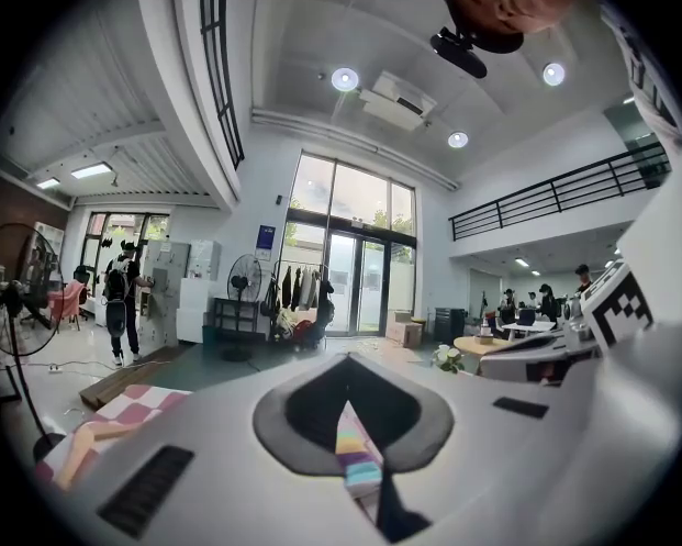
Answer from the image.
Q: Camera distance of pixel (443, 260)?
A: Approx. 442.7cm
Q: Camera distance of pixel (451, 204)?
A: Approx. 466.6cm
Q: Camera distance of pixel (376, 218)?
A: Approx. 413.4cm
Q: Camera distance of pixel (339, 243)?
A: Approx. 376.2cm
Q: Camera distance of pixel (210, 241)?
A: Approx. 234.5cm
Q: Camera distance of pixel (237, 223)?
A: Approx. 277.3cm
